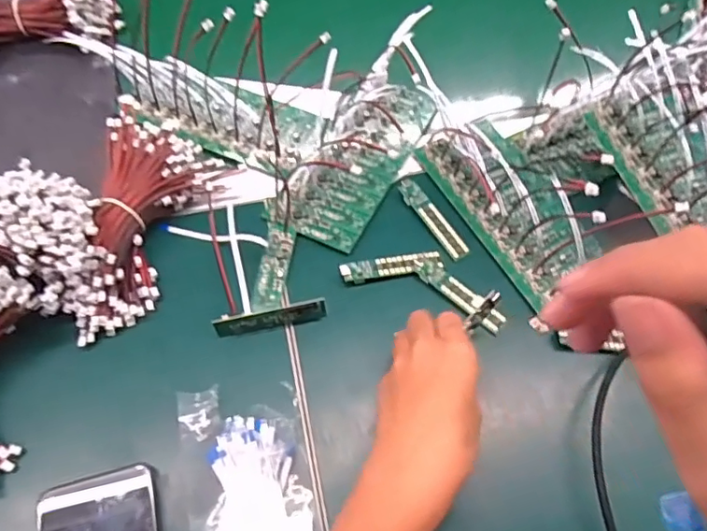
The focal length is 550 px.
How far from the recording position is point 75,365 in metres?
0.407

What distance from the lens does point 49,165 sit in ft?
1.620

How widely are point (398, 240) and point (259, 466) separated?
0.205m

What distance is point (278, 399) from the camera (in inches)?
15.02

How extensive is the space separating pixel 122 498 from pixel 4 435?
0.102 m

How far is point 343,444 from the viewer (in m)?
0.381

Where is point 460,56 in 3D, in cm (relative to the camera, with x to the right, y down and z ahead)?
(17.9, -34.7, 91.1)

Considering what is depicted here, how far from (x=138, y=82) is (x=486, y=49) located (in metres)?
0.580

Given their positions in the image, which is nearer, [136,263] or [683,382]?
[683,382]

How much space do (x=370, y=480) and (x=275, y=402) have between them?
10.9 centimetres

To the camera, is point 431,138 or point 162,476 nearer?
point 162,476

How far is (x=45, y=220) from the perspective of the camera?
1.292 ft

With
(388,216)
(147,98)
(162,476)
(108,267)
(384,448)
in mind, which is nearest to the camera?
(384,448)

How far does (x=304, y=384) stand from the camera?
1.307 feet

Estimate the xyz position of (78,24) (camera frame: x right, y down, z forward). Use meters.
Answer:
(-0.275, -0.241, 0.556)

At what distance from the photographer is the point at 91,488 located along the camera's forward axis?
35.5 centimetres

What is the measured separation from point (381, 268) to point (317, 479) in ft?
0.540

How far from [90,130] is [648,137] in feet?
1.610

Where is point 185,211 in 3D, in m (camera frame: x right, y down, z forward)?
(-0.145, -0.046, 0.478)

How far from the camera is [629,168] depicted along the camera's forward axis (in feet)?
1.383

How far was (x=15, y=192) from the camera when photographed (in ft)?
1.294

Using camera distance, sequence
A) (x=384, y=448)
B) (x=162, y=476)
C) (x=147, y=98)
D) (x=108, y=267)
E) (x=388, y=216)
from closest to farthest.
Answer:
(x=384, y=448)
(x=162, y=476)
(x=108, y=267)
(x=388, y=216)
(x=147, y=98)

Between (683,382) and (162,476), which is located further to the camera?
(162,476)
